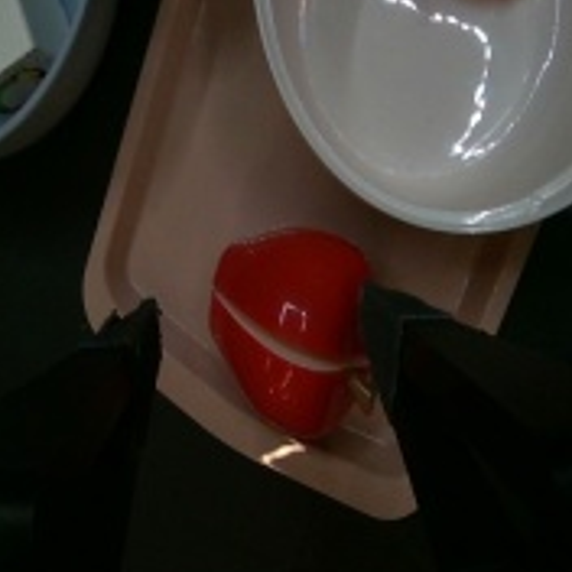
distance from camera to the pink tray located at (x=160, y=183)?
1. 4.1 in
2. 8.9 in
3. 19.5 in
2. 8.9 in
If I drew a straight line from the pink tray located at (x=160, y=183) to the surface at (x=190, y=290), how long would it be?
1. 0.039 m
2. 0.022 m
1. 0.039 m
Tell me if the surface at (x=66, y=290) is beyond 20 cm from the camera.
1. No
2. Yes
2. Yes
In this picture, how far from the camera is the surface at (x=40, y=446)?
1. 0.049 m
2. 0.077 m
2. 0.077 m
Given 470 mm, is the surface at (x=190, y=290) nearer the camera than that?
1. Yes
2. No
1. Yes
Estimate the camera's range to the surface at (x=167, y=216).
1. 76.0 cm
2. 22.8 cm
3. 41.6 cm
2. 22.8 cm
